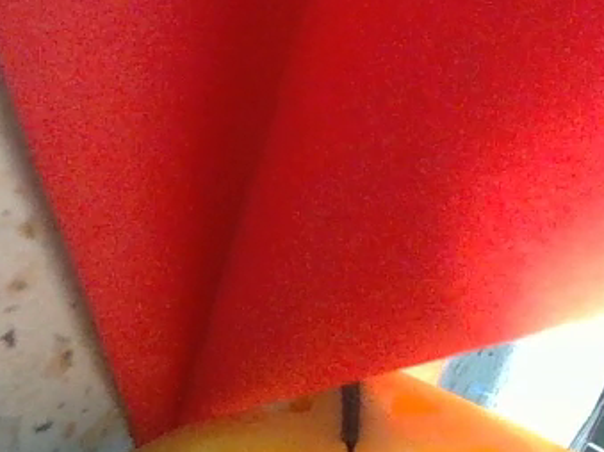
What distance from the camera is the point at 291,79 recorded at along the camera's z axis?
59 mm

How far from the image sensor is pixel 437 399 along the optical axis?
8.0 cm

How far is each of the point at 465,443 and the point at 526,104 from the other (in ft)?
0.116

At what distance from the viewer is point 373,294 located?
65 mm

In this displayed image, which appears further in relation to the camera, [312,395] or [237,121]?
[312,395]

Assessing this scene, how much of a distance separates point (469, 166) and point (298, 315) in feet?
0.070

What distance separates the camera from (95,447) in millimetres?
67

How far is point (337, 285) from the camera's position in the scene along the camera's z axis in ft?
0.214

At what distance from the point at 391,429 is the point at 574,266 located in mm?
26

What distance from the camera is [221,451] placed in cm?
7.2

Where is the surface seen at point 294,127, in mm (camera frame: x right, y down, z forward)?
(-1, -9, 61)

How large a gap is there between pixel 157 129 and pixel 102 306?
0.016 m

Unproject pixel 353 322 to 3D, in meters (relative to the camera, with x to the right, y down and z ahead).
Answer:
(0.005, 0.009, 0.067)

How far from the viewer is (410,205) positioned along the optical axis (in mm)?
62

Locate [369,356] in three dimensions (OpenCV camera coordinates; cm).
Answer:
(0.7, 1.2, 6.8)

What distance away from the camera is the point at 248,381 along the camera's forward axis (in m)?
0.070

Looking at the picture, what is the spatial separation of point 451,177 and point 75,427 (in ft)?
0.130

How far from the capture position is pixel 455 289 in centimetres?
6.4

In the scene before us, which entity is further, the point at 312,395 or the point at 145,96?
the point at 312,395

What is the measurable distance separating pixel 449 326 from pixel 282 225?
1.9 cm

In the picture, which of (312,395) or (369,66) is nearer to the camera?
(369,66)
